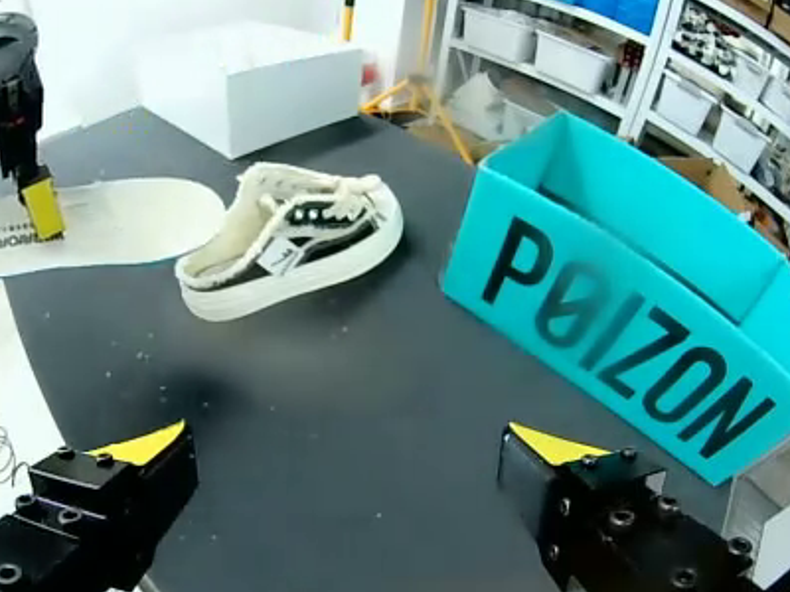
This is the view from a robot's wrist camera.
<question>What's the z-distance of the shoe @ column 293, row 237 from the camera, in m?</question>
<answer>0.386 meters</answer>
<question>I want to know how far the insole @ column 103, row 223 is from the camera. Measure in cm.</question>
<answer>26.7 centimeters</answer>
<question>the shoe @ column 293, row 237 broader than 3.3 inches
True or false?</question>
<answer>true</answer>
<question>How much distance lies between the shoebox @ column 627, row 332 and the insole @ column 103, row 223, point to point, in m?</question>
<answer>0.428 meters</answer>
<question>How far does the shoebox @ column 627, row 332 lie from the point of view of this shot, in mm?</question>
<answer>299 millimeters</answer>
